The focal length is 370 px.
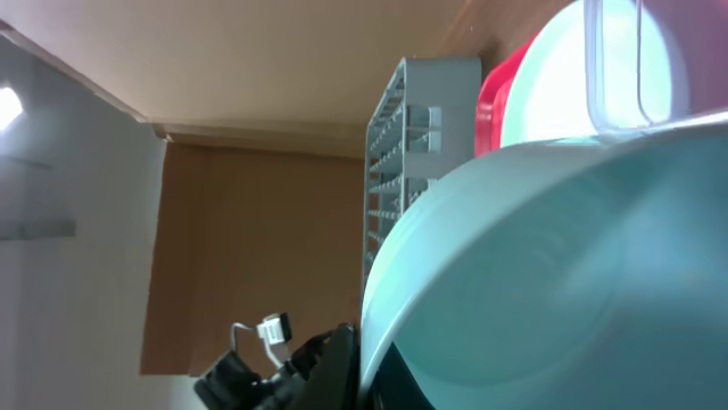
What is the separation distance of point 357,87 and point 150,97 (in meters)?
0.545

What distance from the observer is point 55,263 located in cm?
258.9

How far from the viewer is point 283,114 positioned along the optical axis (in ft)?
3.296

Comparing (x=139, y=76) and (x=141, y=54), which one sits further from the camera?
(x=139, y=76)

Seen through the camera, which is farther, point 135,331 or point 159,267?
point 135,331

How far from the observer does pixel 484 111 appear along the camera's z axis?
0.440m

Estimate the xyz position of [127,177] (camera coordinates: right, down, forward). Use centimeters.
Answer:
(-173.4, -19.8, 273.2)

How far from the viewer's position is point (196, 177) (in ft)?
3.868

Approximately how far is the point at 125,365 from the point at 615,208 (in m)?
3.148

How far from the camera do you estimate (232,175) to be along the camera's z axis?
3.899 feet

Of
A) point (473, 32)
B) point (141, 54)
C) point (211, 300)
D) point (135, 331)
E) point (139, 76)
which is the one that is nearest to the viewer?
point (473, 32)

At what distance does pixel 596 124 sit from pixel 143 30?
2.458ft

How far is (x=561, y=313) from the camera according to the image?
138mm

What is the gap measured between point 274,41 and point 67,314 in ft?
9.356

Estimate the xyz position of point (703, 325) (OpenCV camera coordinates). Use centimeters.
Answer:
(11.6, 4.1, 12.3)

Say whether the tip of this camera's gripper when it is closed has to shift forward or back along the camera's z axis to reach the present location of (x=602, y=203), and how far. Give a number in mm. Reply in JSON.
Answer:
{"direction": "forward", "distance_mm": 31}

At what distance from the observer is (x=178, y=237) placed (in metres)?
1.139

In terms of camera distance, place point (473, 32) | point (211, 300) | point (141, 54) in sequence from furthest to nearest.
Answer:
point (211, 300)
point (141, 54)
point (473, 32)

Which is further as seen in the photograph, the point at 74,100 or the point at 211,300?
the point at 74,100

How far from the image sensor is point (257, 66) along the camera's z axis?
2.542 ft

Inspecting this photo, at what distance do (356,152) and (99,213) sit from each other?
2.411 meters

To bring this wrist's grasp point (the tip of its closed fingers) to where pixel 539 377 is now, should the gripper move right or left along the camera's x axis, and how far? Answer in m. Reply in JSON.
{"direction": "right", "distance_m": 0.069}

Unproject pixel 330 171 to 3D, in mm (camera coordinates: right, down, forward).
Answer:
(-98, -105, 1209)

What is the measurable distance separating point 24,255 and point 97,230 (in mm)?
491

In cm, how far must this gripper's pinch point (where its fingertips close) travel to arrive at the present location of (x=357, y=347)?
1.3

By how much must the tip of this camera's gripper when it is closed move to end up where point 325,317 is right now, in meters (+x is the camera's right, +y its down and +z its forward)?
(-0.105, 0.311, 1.030)

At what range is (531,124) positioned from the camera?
33.6cm
